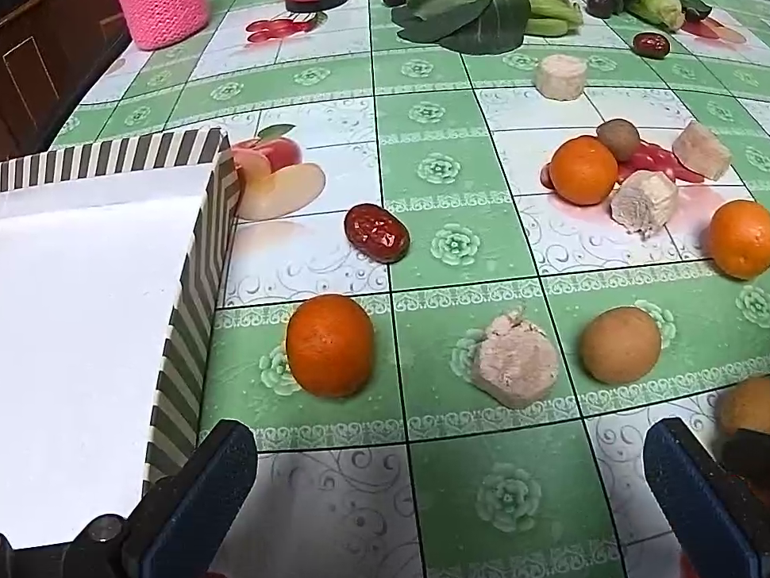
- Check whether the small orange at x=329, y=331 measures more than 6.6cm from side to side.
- No.
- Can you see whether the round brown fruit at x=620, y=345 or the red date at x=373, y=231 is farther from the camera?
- The red date.
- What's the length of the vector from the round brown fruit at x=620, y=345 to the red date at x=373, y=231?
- Approximately 10.0cm.
